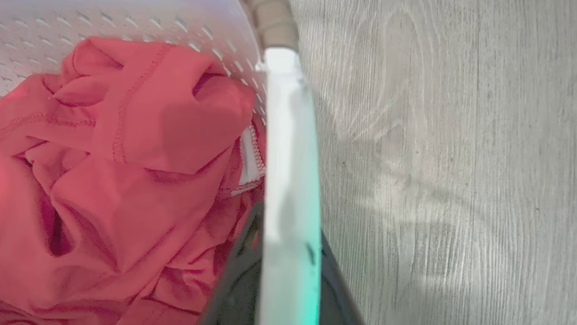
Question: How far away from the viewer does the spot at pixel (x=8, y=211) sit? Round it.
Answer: approx. 0.16m

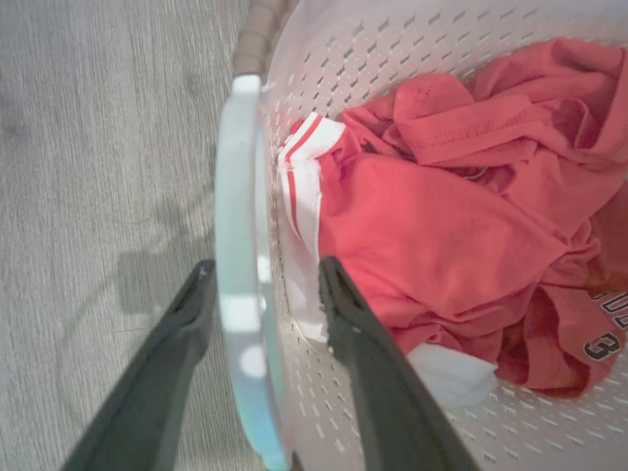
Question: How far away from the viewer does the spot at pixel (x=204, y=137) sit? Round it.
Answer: approx. 0.24m

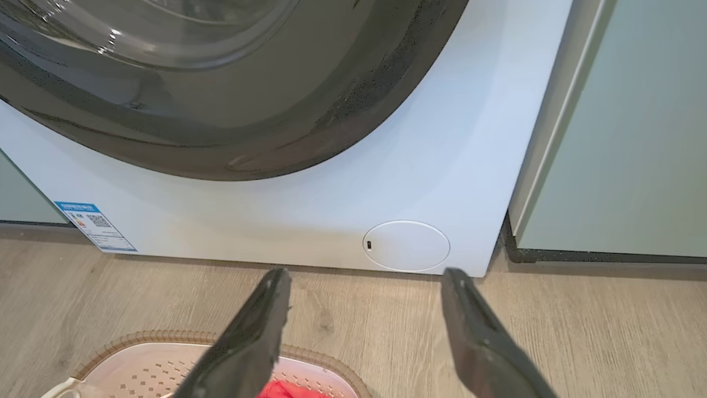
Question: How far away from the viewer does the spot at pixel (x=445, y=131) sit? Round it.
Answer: approx. 0.34m

